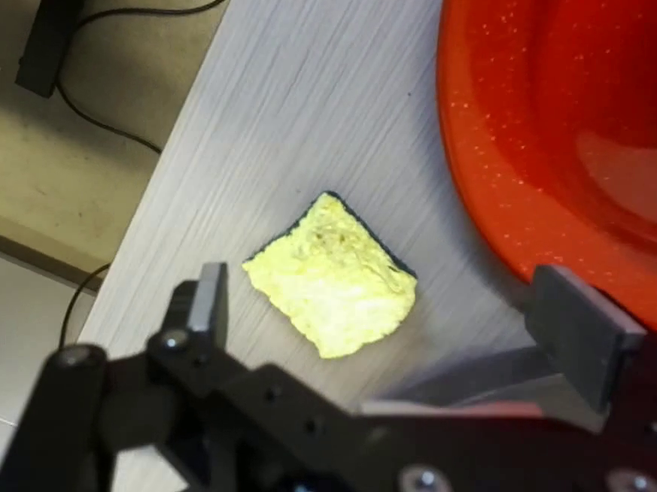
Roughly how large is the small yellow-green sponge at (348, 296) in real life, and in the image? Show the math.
Actual size: about 6.5 cm
Endpoints: (286, 231), (385, 336)
Size in the image = sqrt((385 - 286)^2 + (336 - 231)^2) = 144 px
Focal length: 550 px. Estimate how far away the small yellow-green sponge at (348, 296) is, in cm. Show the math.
Depth = focal length * actual size / size in the image = 550 * 6.5 / 144 = 24.8 cm
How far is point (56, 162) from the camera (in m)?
1.217
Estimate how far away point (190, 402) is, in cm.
10.4
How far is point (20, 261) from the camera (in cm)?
122.1
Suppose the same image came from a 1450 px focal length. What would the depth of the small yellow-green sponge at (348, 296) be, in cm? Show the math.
Depth = focal length * actual size / size in the image = 1450 * 6.5 / 144 = 65.5 cm
